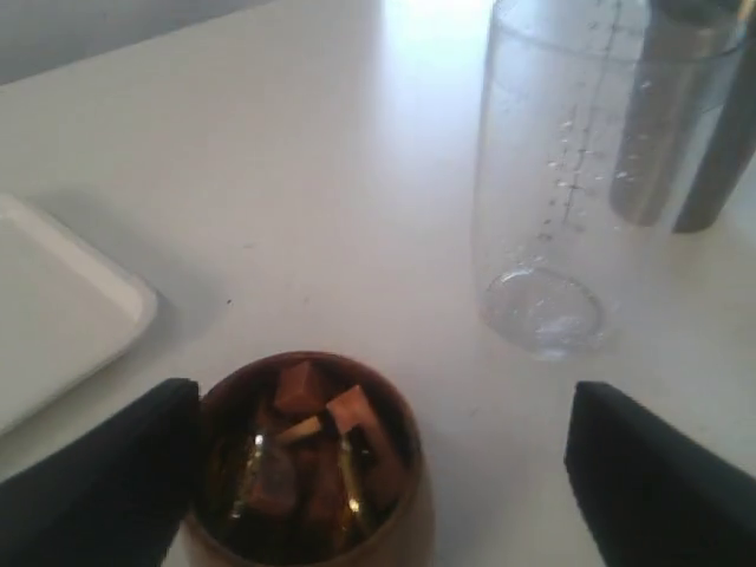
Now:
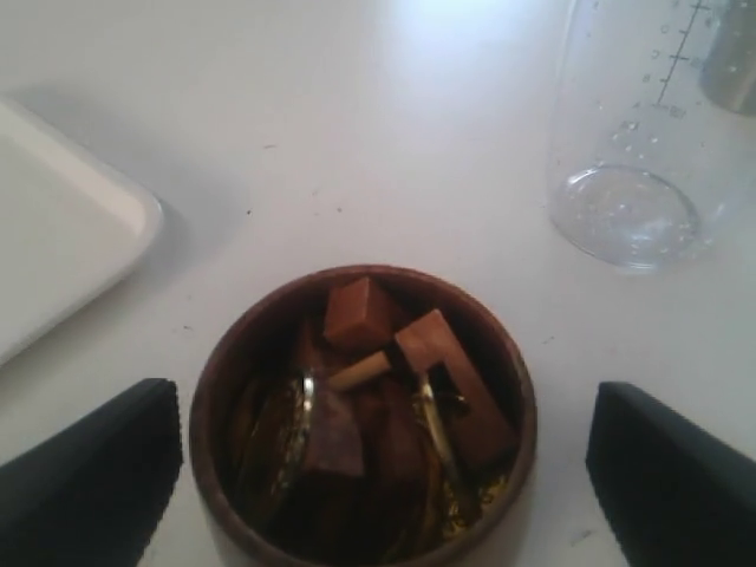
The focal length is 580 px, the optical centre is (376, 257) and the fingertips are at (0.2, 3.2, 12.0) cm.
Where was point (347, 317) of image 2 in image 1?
[290, 391]
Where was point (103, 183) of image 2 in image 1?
[108, 276]
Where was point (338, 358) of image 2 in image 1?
[284, 421]
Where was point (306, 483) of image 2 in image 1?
[252, 509]
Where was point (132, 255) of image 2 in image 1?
[128, 337]
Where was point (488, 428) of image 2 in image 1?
[391, 473]
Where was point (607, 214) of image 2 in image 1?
[524, 310]
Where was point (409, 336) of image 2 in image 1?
[336, 405]
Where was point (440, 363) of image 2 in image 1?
[358, 425]
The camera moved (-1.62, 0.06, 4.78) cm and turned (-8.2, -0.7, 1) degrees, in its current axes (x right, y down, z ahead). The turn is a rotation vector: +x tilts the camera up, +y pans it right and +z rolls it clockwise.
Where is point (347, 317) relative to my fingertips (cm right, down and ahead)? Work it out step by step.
Same point in image 1: (290, 391)
Lens distortion: small
Corrected for the turn = (290, 391) rotated by (8.2, 0.7, -1) degrees = (301, 307)
Parallax in x = 301 − 347 = -46 px
Pixels from centre = 301 − 376 = -75 px
Depth = (focal length × move right − pixels from centre × move ahead) ÷ parallax = (580 × (-1.62) − (-75) × 4.78) ÷ (-46) = (-939.6 − (-358.5)) ÷ (-46) = -581.1 ÷ (-46) = 12.6 cm
Right of the camera = (x − centre x) × depth ÷ focal length = (347 − 376) × 12.6 ÷ 580 = -0.6 cm
Down from the camera = (y − centre y) × depth ÷ focal length = (317 − 257) × 12.6 ÷ 580 = 1.3 cm
Offset = (right, down, depth) − fingertips = (-0.6, 1.3, 12.6) − (0.2, 3.2, 12.0) = (-0.8, -1.9, 0.6) cm
If I closed now, would that point be between the fingertips? maybe
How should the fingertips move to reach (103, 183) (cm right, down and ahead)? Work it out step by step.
Same point in image 1: (108, 276)
Lens distortion: small
Corrected for the turn = (108, 276) rotated by (8.2, 0.7, -1) degrees = (115, 197)
Parallax in y = 197 − 183 = 14 px
Pixels from centre = 197 − 257 = -60 px
Depth = (focal length × move down − pixels from centre × move ahead) ÷ parallax = (580 × 0.06 − (-60) × 4.78) ÷ 14 = (34.8 − (-286.8)) ÷ 14 = 321.6 ÷ 14 = 23.0 cm
Right of the camera = (x − centre x) × depth ÷ focal length = (103 − 376) × 23.0 ÷ 580 = -10.8 cm
Down from the camera = (y − centre y) × depth ÷ focal length = (183 − 257) × 23.0 ÷ 580 = -2.9 cm
Offset = (right, down, depth) − fingertips = (-10.8, -2.9, 23.0) − (0.2, 3.2, 12.0) = (-11.0, -6.1, 11.0) cm
If I closed now, would that point be between the fingertips? no
